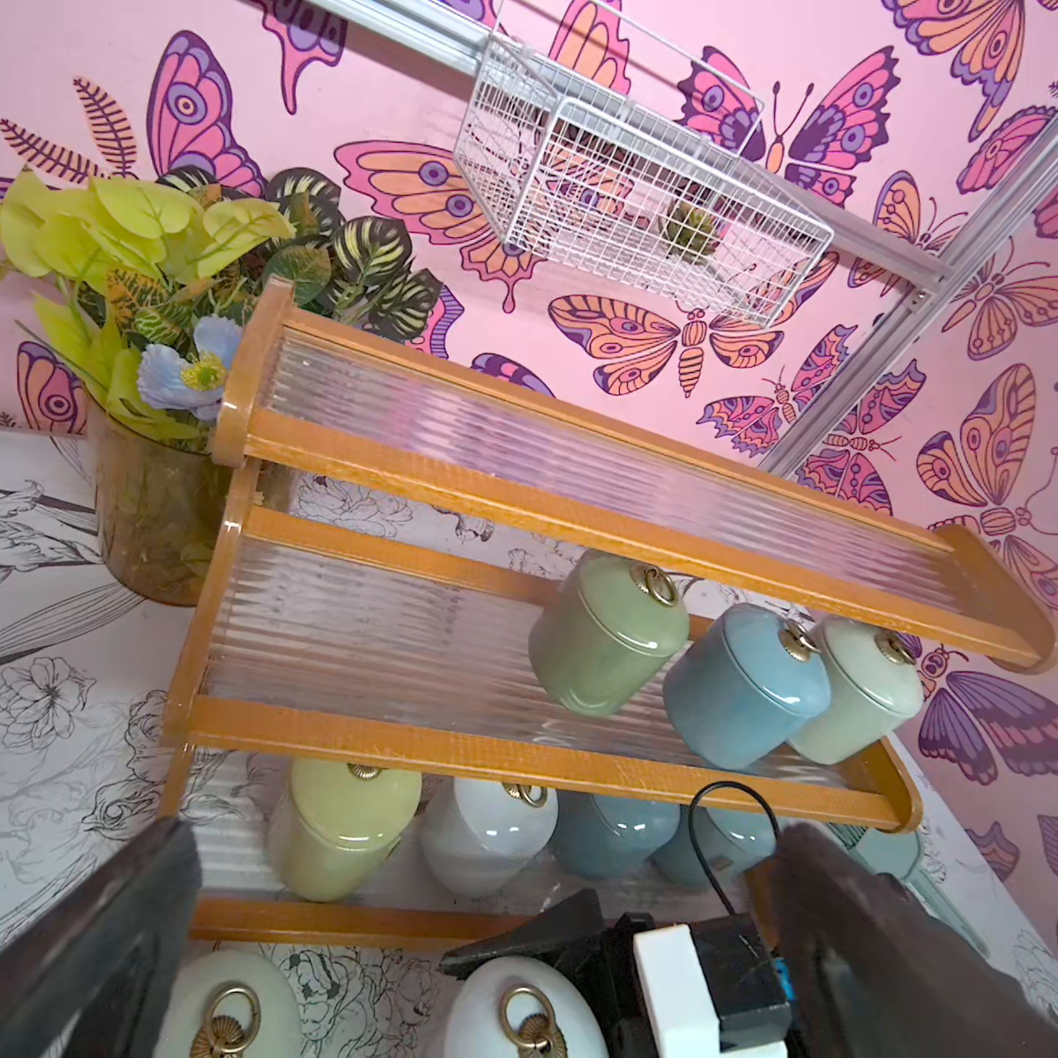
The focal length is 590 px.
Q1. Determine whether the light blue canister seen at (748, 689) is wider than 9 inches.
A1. no

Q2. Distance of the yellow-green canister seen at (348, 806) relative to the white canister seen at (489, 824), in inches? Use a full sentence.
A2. Measured point to point, the white canister seen at (489, 824) and the yellow-green canister seen at (348, 806) are 3.6 inches apart.

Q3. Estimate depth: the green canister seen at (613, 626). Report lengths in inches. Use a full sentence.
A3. Along the camera's viewing axis, the green canister seen at (613, 626) is 12.9 inches out.

